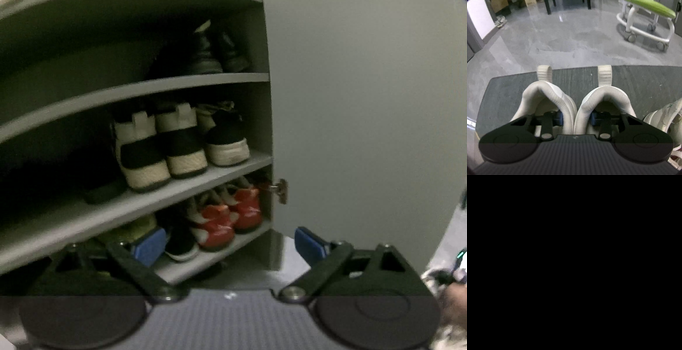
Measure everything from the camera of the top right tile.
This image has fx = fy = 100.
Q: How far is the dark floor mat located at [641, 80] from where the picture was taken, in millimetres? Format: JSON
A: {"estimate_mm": 252}
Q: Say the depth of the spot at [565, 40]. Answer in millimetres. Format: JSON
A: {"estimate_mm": 444}
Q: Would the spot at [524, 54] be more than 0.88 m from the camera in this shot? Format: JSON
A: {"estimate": false}
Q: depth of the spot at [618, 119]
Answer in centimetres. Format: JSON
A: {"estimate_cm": 8.1}
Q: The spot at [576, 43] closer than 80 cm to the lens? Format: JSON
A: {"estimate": true}
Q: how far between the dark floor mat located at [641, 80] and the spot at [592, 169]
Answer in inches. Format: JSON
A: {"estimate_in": 11.5}
